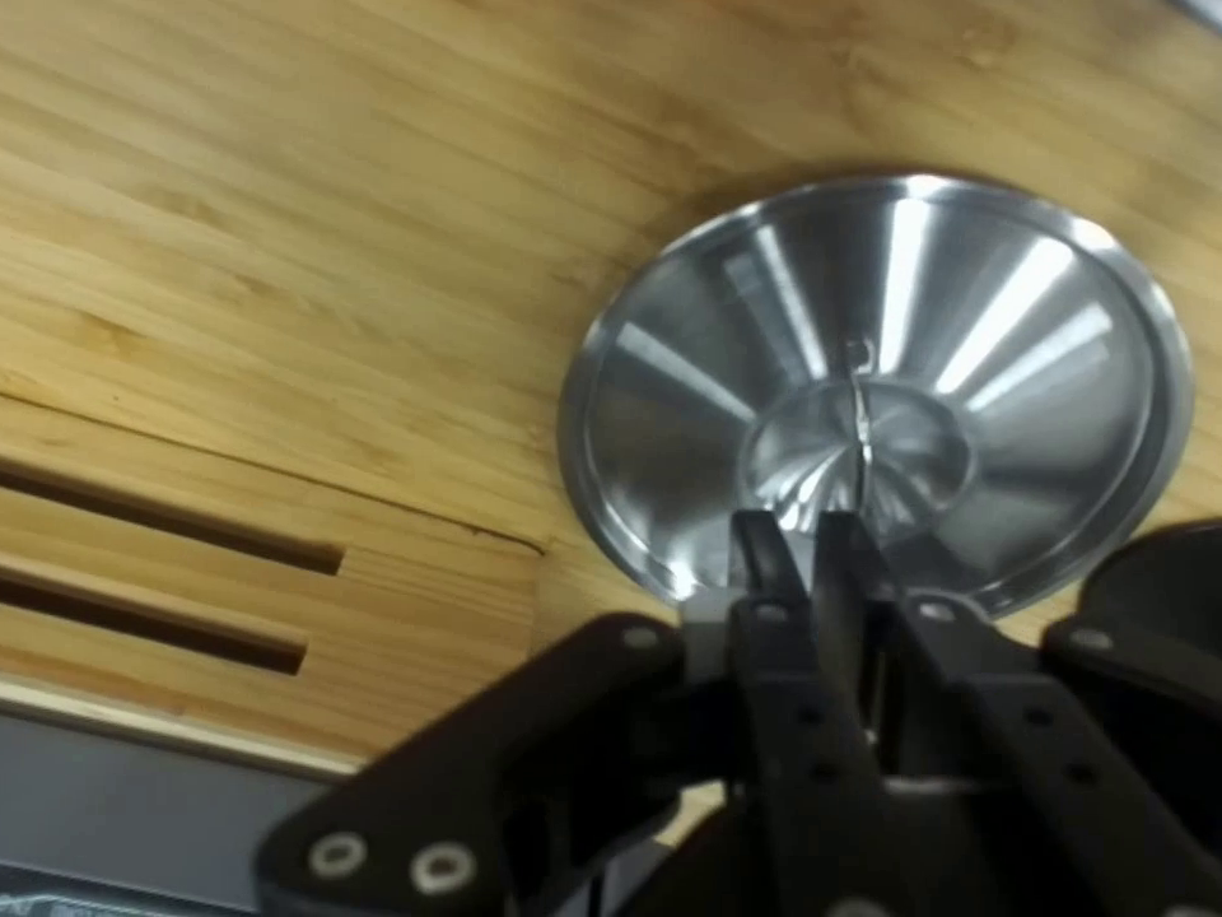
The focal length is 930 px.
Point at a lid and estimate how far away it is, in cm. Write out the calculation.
Position in the image: (927, 320)
Edges: (561, 399), (1190, 393)
Apparent size = √((1190 - 561)² + (399 - 393)²) = 629 px
Real size ≈ 12.0 cm
Depth = focal length × real size / apparent size = 930 × 12.0 / 629 = 17.7 cm
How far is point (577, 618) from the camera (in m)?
0.245
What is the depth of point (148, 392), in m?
0.205
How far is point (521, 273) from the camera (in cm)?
17.6
